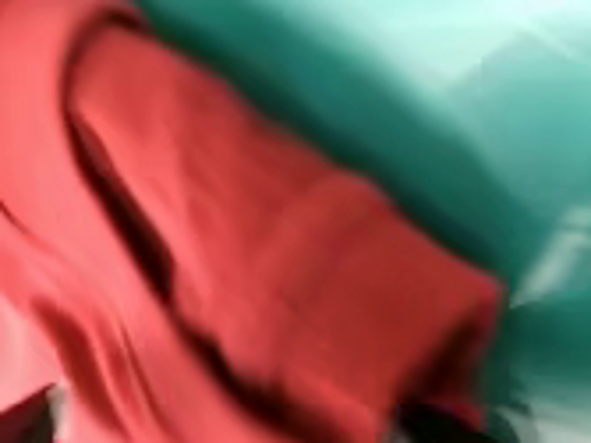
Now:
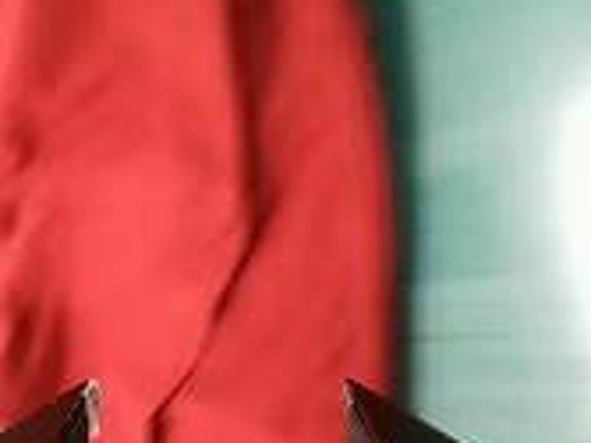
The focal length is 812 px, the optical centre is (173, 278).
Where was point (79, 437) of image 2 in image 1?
on the gripper
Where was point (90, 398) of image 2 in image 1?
on the gripper
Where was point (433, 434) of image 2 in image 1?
on the gripper
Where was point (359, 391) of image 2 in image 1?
on the gripper
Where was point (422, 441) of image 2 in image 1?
on the gripper
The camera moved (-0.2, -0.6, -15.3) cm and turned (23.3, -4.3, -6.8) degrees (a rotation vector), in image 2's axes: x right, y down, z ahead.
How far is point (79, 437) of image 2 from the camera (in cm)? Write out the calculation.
Same point in image 1: it moves with the camera, so can't triangulate
Depth: about 14.4 cm
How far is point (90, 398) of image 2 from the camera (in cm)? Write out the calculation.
Same point in image 1: it moves with the camera, so can't triangulate
Depth: about 15.3 cm
